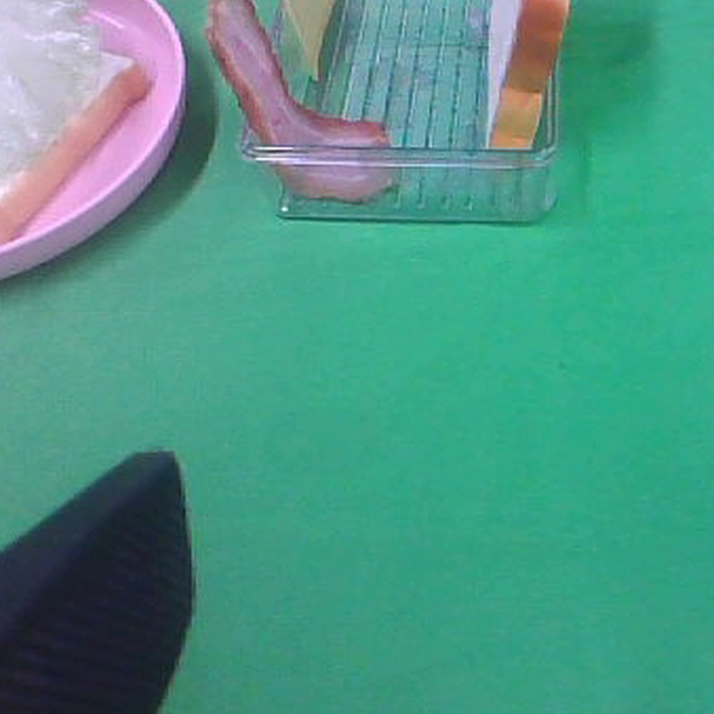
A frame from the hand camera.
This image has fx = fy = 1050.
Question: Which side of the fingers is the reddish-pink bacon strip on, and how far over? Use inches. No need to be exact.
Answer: 4 in left

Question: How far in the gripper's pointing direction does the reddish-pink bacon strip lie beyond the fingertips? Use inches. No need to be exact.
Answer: 13 in

